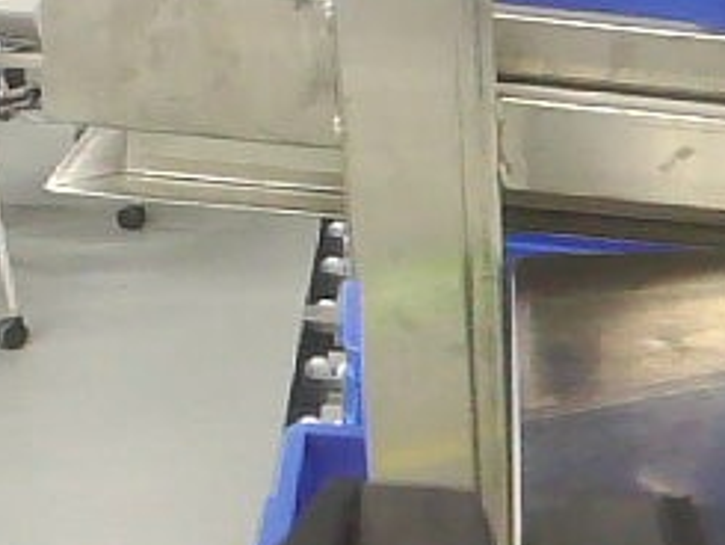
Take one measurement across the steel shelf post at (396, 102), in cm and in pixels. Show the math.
Physical size ≈ 6.0 cm
Opposite edges: (338, 105), (495, 97)
Apparent size = sqrt((495 - 338)^2 + (105 - 97)^2) = 157 px
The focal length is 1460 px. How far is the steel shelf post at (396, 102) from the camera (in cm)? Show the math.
Distance from the camera = focal length * physical size / apparent size = 1460 * 6.0 / 157 = 55.8 cm
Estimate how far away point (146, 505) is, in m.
2.098
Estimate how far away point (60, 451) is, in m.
2.253
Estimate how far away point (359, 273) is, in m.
0.575
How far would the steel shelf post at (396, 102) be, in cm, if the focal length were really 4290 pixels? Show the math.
Distance from the camera = focal length * physical size / apparent size = 4290 * 6.0 / 157 = 163.9 cm
